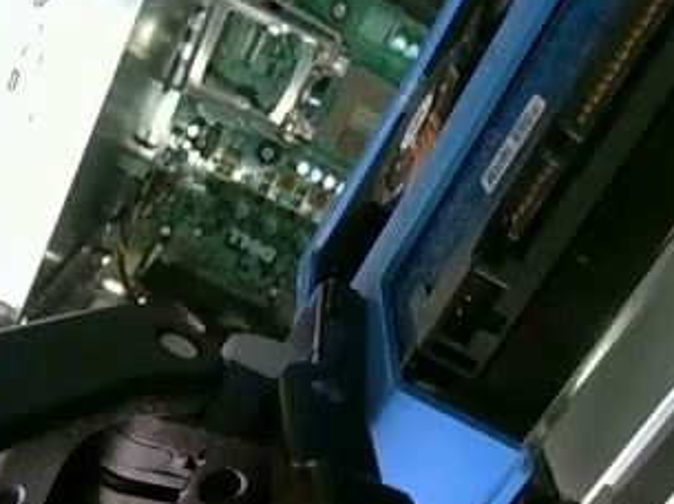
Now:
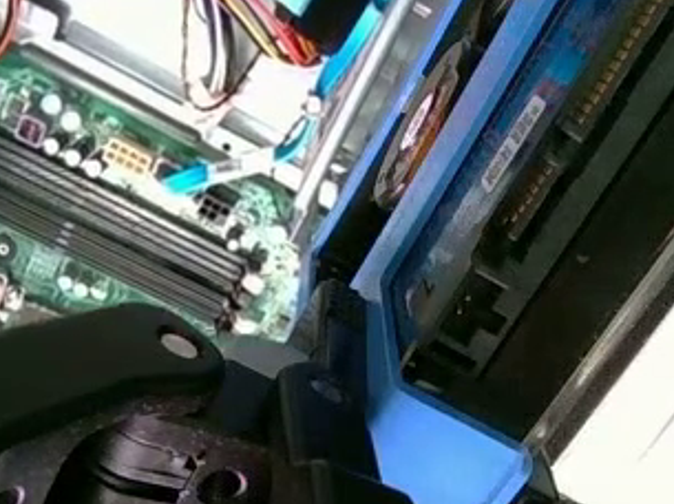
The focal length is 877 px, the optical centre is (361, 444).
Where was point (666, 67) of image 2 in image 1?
moved
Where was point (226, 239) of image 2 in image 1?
hidden
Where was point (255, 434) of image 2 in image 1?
on the gripper
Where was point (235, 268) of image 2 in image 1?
hidden
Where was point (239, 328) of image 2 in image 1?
hidden
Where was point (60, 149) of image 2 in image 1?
out of view
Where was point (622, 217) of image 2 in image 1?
moved
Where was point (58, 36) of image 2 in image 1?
out of view
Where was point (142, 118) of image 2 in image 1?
out of view
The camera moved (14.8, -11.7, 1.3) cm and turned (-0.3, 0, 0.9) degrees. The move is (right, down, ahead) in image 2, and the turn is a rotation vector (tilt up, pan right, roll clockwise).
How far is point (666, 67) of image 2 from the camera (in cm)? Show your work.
In image 1: it moved, so can't triangulate
Estimated depth ~ 11.4 cm
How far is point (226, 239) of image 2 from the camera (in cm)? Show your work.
In image 1: hidden, so can't triangulate
Estimated depth ~ 38.7 cm
